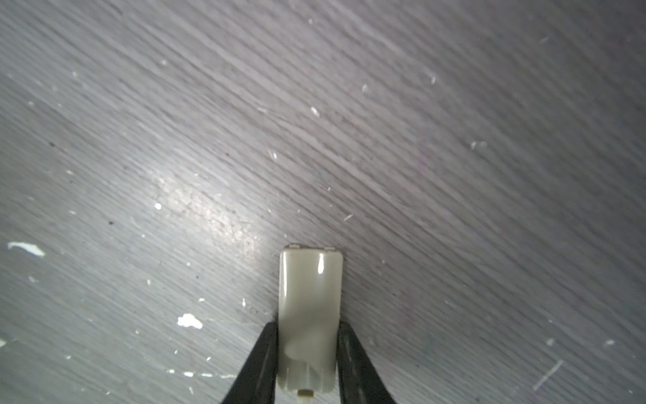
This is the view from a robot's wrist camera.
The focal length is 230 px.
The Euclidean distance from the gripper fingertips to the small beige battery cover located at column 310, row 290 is 21 mm.
